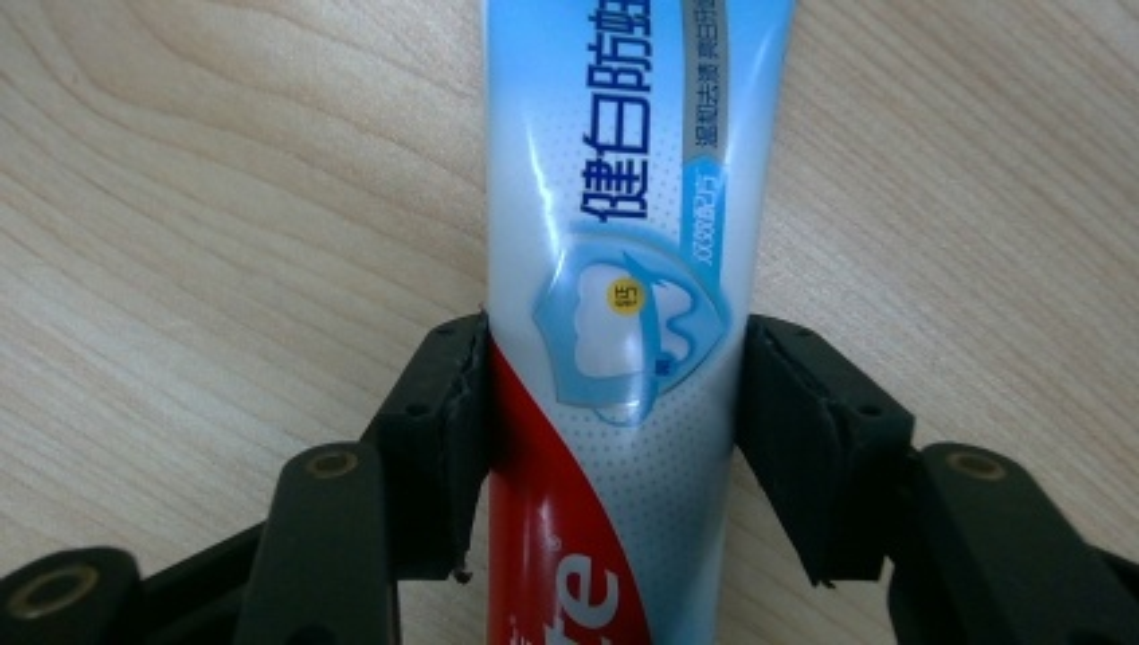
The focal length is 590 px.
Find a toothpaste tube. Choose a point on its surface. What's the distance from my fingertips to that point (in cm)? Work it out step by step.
Where the fingertips would meet: pixel (614, 356), depth ≈ 11.2 cm
Toothpaste tube: pixel (635, 81), depth ≈ 9.2 cm
Forward = object depth - fingertip depth = 9.2 - 11.2 = -2.0 cm
Right of the fingertips ≈ 0.2 cm
Down from the fingertips ≈ -4.5 cm
Total distance = √(forward² + right² + down²) = √((-2.0)² + 0.2² + (-4.5)²) = 4.9 cm
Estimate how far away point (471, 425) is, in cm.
7.7
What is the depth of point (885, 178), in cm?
11.1
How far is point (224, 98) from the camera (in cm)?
11.3
